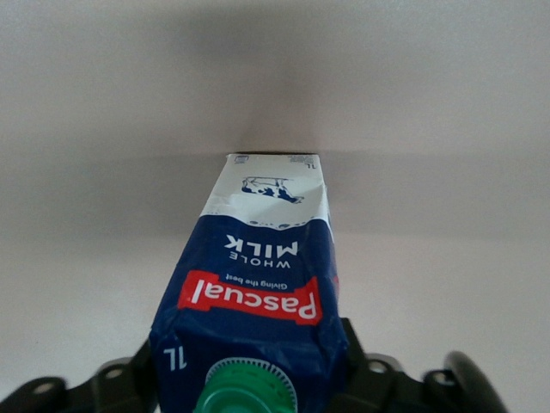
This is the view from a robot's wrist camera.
what is distance between the spot at pixel (156, 271) and the carton at (258, 284)
Measure in centimeters. Tell me briefly.
Answer: ~24.8 centimeters
Find the distance between the carton at (258, 284) and the camera. Measure in centimeters. Answer in a sentence.
Answer: Its depth is about 14.1 centimeters.
Please compare the spot at pixel (171, 31) and the spot at pixel (400, 315) and say which is nearer to the camera. Answer in a sentence.
Answer: That would be the spot at pixel (171, 31).
